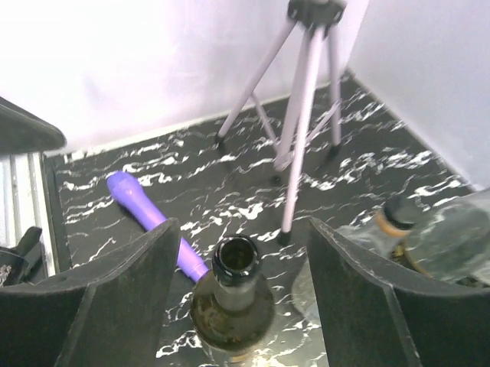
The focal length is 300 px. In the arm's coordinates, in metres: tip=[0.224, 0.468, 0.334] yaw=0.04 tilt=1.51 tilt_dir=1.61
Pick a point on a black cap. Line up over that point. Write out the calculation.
Black cap: pixel (235, 258)
Going straight down, the gripper lands at: (240, 249)
Error right in the image ≈ -0.003 m
Error up in the image ≈ -0.006 m
Image right, in the arm's axes = (cos(yaw), sin(yaw)) = (cos(0.04), sin(0.04)) = (0.999, 0.040)
Image up, in the arm's axes = (-sin(yaw), cos(yaw)) = (-0.040, 0.999)
Move = error right × image right + error up × image up = -0.003 × (0.999, 0.040) + (-0.006) × (-0.040, 0.999) = (-0.003, -0.006) m
Goal = tip + move = (0.224, 0.468) + (-0.003, -0.006) = (0.221, 0.462) m
Distance to move = √((-0.003)² + (-0.006)²) = 0.007 m
Lined up already (within 0.02 m)? 0.007 < 0.02, so yes
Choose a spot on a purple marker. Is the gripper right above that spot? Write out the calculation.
Purple marker: pixel (125, 187)
Going straight down, the gripper lands at: (240, 249)
Error right in the image ≈ -0.180 m
Error up in the image ≈ 0.212 m
Image right, in the arm's axes = (cos(yaw), sin(yaw)) = (cos(0.04), sin(0.04)) = (0.999, 0.040)
Image up, in the arm's axes = (-sin(yaw), cos(yaw)) = (-0.040, 0.999)
Move = error right × image right + error up × image up = -0.180 × (0.999, 0.040) + 0.212 × (-0.040, 0.999) = (-0.188, 0.205) m
Goal = tip + move = (0.224, 0.468) + (-0.188, 0.205) = (0.036, 0.673) m
Distance to move = √((-0.188)² + 0.205²) = 0.278 m
Lined up (within 0.02 m)? 0.278 ≥ 0.02, so no
